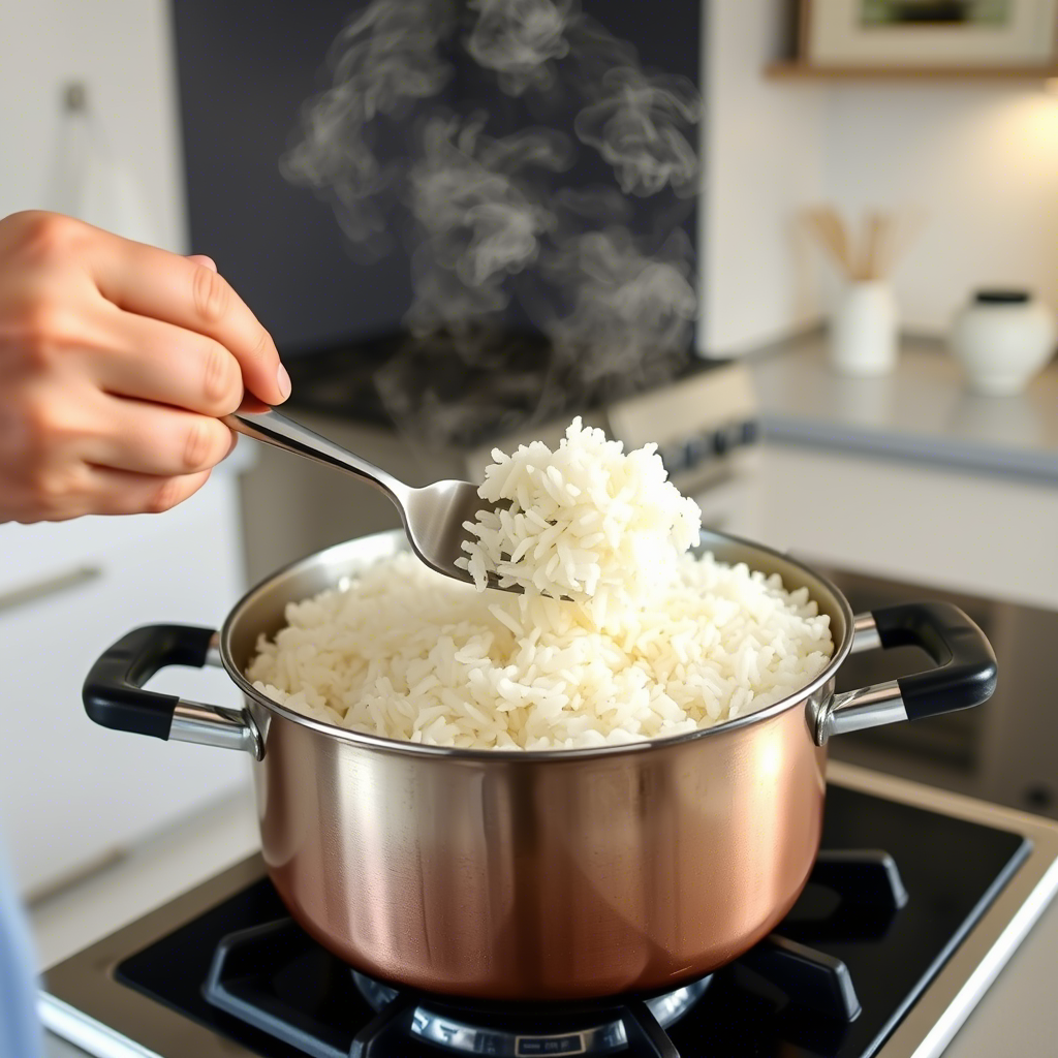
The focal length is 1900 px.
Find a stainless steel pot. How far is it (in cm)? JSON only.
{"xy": [535, 818], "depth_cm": 63.4}
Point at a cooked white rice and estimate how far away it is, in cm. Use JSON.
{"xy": [539, 656], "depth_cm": 70.0}
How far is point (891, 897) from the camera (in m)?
0.756
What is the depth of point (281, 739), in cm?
67.1
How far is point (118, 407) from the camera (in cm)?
62.7
